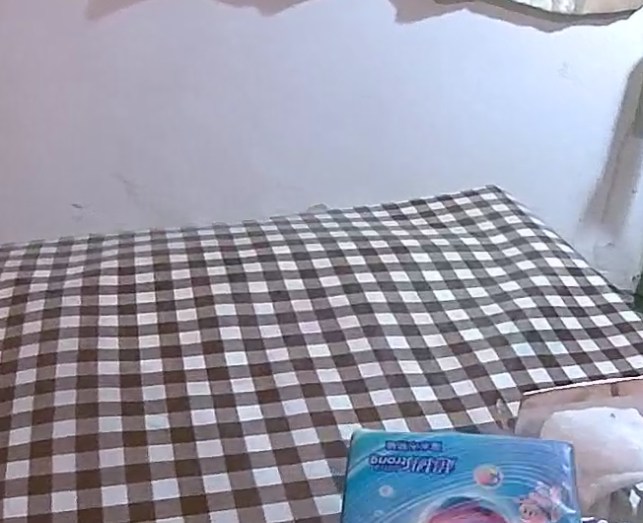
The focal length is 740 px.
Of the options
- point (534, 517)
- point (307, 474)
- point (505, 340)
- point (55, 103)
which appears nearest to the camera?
point (534, 517)

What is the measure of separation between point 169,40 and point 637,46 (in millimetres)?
695

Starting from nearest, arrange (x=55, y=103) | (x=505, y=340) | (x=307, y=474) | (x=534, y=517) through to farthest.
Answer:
1. (x=534, y=517)
2. (x=307, y=474)
3. (x=505, y=340)
4. (x=55, y=103)

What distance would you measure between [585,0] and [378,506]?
1.02 meters

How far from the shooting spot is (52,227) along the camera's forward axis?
1084mm

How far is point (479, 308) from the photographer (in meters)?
0.54

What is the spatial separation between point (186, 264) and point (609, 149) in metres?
0.78

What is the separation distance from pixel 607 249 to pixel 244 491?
3.177 feet

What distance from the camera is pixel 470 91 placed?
1.06 meters

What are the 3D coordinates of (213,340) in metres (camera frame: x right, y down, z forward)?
(-0.076, 0.053, 0.505)

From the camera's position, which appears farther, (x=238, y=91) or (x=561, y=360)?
(x=238, y=91)

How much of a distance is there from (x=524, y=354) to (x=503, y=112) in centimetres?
67.4

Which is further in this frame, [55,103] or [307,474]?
[55,103]

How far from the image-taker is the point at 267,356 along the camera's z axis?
489mm

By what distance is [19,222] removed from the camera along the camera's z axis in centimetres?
106.5

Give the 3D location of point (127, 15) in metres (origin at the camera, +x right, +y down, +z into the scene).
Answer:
(-0.281, -0.350, 0.965)

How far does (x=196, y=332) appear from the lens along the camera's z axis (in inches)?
20.22

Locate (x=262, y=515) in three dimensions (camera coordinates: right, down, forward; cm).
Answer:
(-3.3, 12.8, 35.8)

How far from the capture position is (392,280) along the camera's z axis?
22.95 inches

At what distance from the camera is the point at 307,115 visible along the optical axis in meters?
1.07

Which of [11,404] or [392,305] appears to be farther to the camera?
[392,305]

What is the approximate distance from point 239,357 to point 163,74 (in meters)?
0.65

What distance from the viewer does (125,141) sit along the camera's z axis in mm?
1053
